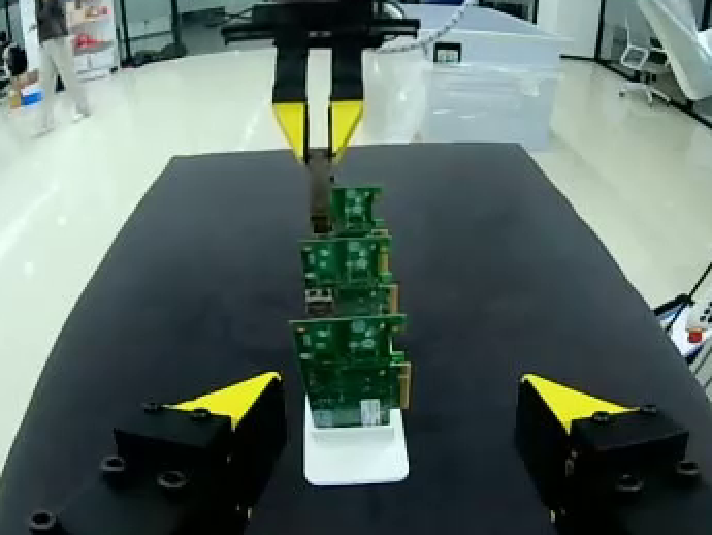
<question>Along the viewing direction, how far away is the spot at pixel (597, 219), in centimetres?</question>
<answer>Roughly 202.4 centimetres from the viewpoint.</answer>
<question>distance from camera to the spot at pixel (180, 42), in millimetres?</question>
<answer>Depth: 4911 millimetres.</answer>
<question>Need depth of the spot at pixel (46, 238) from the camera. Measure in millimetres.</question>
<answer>Roughly 2017 millimetres.</answer>
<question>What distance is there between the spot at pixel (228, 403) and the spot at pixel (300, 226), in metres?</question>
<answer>That's roughly 0.499 metres.</answer>
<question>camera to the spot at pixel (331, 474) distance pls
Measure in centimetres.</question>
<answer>Its depth is about 31.1 centimetres.</answer>
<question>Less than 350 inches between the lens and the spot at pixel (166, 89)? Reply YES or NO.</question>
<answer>YES</answer>
